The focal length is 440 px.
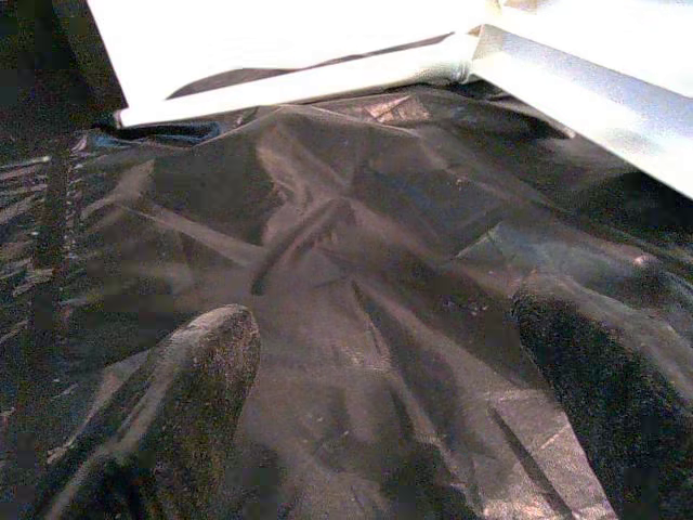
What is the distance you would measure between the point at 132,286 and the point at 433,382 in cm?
17.3

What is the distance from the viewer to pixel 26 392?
19.8cm

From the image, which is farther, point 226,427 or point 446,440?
point 446,440

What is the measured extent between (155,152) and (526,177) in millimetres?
292

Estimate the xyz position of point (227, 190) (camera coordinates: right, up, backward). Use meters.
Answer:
(-0.087, 0.049, -0.309)

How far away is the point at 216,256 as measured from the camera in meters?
0.263

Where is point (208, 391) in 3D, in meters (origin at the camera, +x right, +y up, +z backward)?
(-0.025, -0.023, -0.075)

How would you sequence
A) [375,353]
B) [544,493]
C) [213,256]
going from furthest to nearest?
[213,256] → [375,353] → [544,493]

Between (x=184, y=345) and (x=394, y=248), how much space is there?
193mm

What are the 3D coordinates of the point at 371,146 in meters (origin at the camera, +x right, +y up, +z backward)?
(0.016, 0.087, -0.341)

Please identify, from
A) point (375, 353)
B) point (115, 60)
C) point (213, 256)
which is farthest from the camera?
point (115, 60)

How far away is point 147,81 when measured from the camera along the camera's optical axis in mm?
487

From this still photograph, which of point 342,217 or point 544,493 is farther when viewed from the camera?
point 342,217

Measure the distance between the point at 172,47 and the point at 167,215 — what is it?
0.284 meters

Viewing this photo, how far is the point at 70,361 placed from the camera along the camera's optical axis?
0.690ft

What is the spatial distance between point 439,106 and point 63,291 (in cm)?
33.4

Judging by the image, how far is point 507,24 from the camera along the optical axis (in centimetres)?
40.6

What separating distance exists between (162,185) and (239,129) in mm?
86

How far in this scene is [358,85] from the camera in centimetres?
43.0

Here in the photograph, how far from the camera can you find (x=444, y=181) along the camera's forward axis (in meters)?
0.312

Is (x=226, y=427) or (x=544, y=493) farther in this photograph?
(x=544, y=493)

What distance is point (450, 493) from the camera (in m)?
0.160

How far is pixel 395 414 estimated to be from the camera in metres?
0.184
